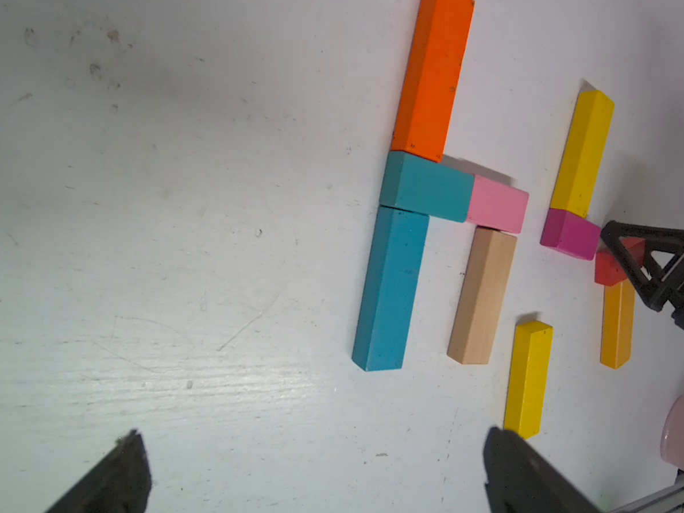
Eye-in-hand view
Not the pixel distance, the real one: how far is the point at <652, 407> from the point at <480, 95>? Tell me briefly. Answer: The distance is about 0.482 m.
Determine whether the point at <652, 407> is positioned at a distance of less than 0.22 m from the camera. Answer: No
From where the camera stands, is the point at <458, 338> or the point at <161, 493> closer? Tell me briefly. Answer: The point at <161, 493> is the nearer one.
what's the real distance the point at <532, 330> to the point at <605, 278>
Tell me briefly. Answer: Approximately 0.114 m.
